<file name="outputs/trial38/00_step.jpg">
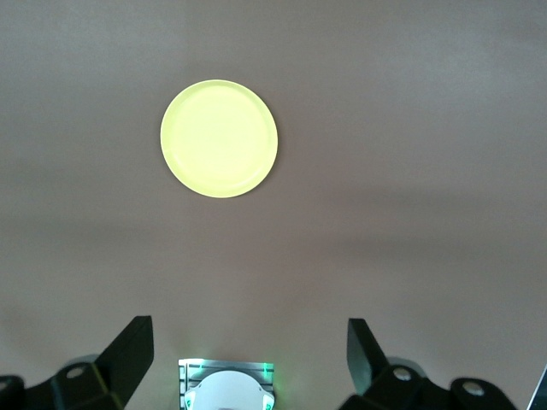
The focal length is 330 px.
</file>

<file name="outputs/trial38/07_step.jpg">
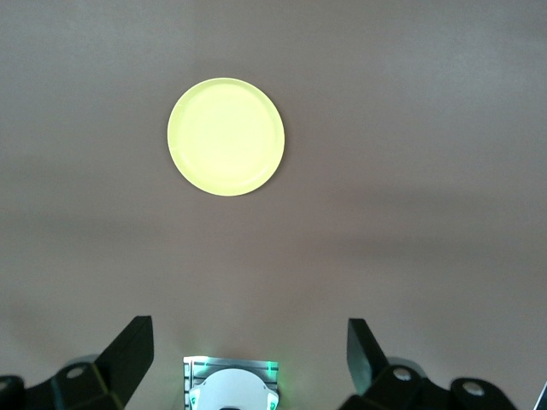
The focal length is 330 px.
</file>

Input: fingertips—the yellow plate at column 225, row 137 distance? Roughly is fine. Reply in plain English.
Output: About 16 inches straight-line.
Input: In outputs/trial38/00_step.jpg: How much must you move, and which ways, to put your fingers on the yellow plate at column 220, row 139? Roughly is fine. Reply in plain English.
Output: Estimate: 3 inches left, 5 inches up and 15 inches forward.
